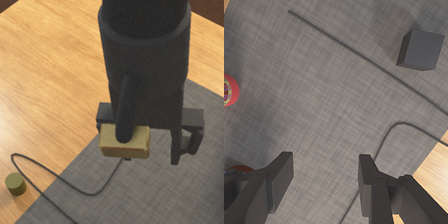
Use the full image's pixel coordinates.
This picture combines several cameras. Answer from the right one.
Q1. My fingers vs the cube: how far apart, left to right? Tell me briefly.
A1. About 8.8 cm to the right.

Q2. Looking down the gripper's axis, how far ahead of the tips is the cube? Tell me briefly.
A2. Something like 8.0 cm.

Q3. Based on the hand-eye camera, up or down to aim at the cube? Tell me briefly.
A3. Up in the wrist-cam view.

